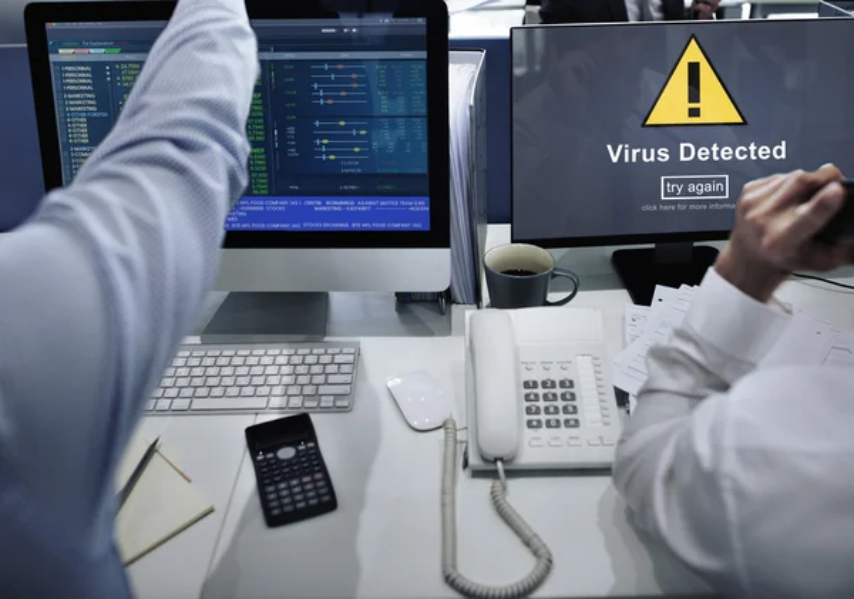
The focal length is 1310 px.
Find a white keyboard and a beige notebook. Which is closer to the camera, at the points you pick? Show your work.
White keyboard: at (256, 379), depth ≈ 145.3 cm
Beige notebook: at (154, 502), depth ≈ 128.1 cm
Compare the depths: 128.1 < 145.3
Answer: beige notebook
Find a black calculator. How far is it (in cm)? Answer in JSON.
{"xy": [289, 470], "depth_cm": 131.2}
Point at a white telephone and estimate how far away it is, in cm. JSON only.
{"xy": [540, 390], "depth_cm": 136.4}
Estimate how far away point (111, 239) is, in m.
0.95
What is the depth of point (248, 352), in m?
1.50
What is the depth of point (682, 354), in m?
1.19
